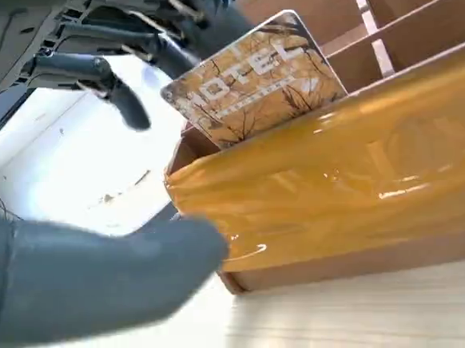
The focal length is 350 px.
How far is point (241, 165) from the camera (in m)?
0.138
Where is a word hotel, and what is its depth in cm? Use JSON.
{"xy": [255, 79], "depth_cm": 11.7}
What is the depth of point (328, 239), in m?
0.142
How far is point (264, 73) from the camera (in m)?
0.115
